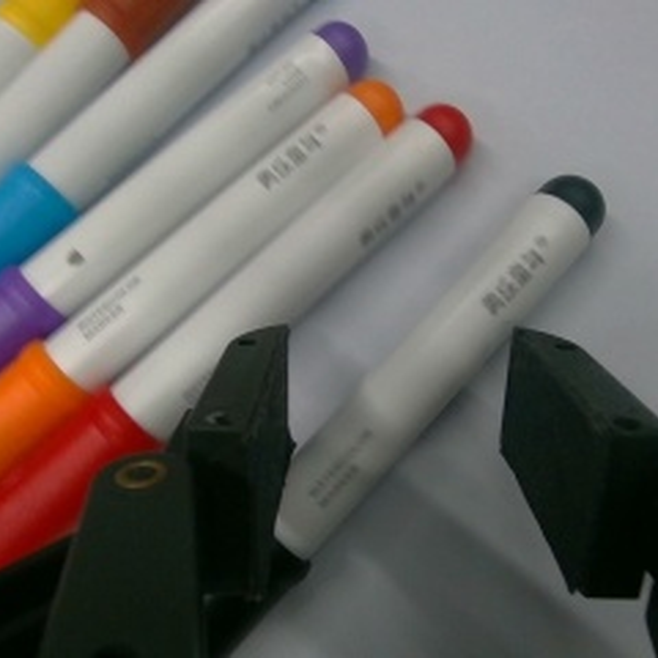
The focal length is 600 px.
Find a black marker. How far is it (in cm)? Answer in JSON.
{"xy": [442, 341], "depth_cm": 11.8}
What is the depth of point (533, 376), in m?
0.086
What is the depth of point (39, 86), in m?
0.136
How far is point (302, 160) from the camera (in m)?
0.125
